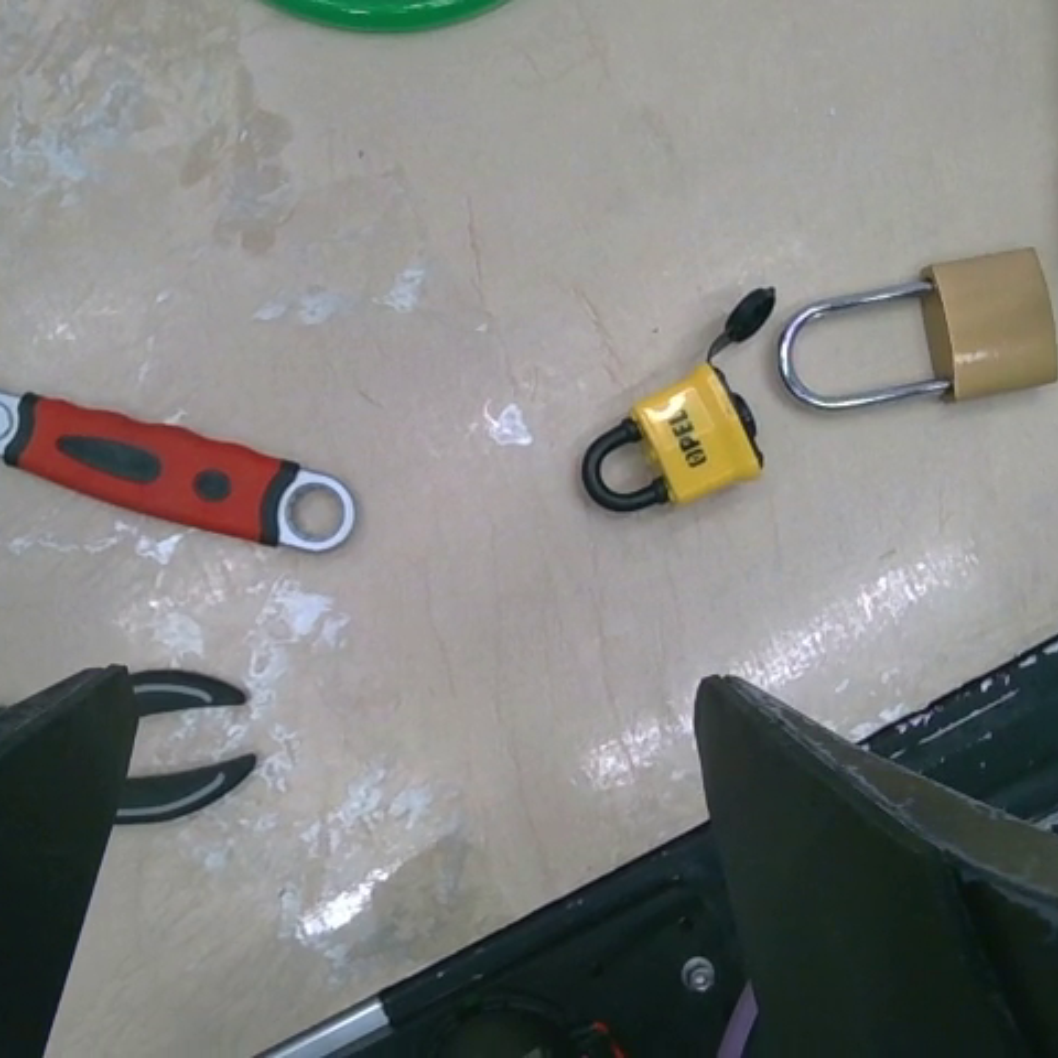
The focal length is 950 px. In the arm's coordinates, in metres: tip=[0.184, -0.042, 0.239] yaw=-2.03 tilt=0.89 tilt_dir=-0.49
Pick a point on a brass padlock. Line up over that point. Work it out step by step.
Brass padlock: at (981, 296)
Spot straight below the gripper: (413, 623)
Error right in the image ≈ 0.227 m
Error up in the image ≈ 0.134 m
Image right, in the arm's axes = (cos(yaw), sin(yaw)) = (cos(-2.03), sin(-2.03)) = (-0.443, -0.896)
Image up, in the arm's axes = (-sin(yaw), cos(yaw)) = (0.896, -0.443)
Move = error right × image right + error up × image up = 0.227 × (-0.443, -0.896) + 0.134 × (0.896, -0.443) = (0.020, -0.263) m
New position = tip + move = (0.184, -0.042) + (0.020, -0.263) = (0.204, -0.305) m
Length of the move = √(0.020² + (-0.263)²) = 0.264 m
Lined up before the move (within 0.02 m)? 0.264 ≥ 0.02, so no
